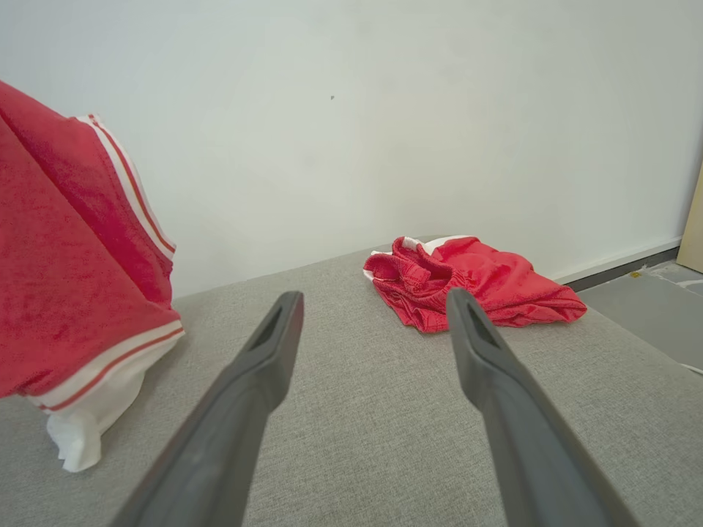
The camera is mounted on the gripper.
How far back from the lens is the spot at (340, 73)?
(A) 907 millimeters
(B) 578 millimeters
B
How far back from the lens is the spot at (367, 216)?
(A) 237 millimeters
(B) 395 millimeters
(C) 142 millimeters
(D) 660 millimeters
D
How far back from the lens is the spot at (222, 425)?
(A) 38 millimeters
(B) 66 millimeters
B
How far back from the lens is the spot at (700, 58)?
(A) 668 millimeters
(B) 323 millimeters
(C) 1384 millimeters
A
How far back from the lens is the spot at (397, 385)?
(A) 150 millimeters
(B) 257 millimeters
B
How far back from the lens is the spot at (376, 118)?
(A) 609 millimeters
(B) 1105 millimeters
A
